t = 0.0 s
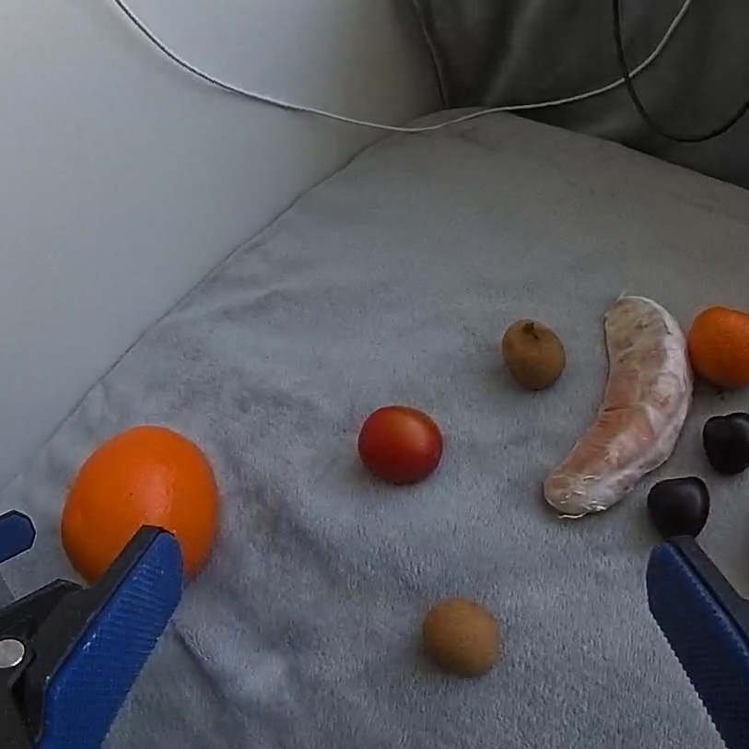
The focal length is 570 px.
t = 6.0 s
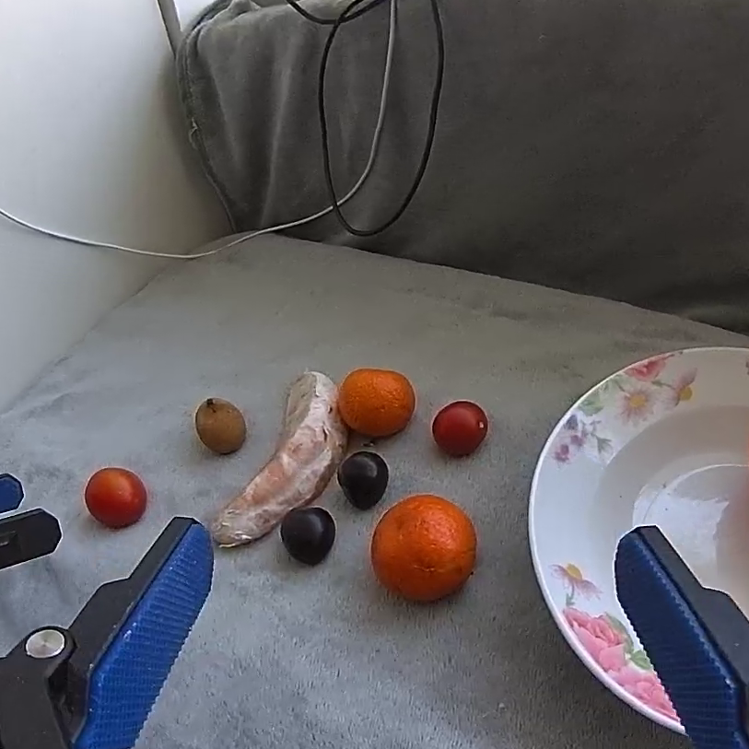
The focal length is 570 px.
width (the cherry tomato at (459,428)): 27 millimeters
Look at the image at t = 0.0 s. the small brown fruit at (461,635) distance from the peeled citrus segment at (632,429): 97 millimeters
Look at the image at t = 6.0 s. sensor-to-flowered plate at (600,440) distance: 226 millimeters
